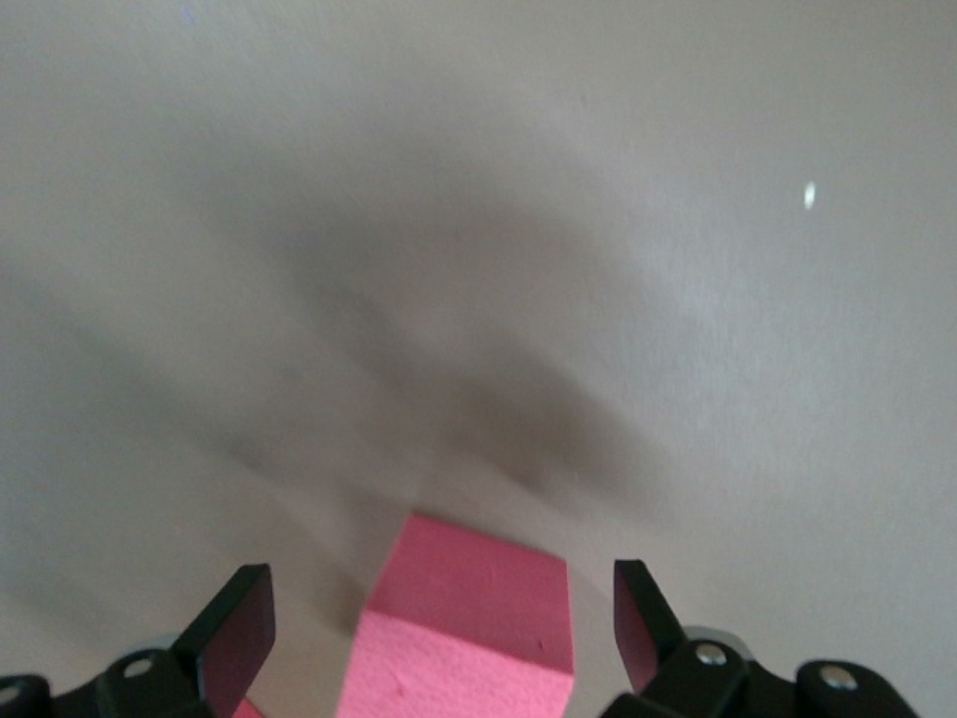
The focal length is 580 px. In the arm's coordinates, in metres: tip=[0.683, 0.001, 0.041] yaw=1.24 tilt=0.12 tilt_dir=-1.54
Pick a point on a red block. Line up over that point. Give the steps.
Red block: at (464, 636)
Spot straight below the gripper: (464, 509)
Offset right in the image ≈ 0.005 m
Offset up in the image ≈ -0.018 m
Image right, in the arm's axes = (cos(yaw), sin(yaw)) = (cos(1.24), sin(1.24)) = (0.325, 0.946)
Image up, in the arm's axes = (-sin(yaw), cos(yaw)) = (-0.946, 0.325)
Move = offset right · image right + offset up · image up = 0.005 · (0.325, 0.946) + (-0.018) · (-0.946, 0.325) = (0.019, -0.001) m
Goal = tip + move = (0.683, 0.001) + (0.019, -0.001) = (0.702, 0.000) m
Length of the move = √(0.019² + (-0.001)²) = 0.019 m
Lined up before moving (within 0.02 m)? 0.019 < 0.02, so yes
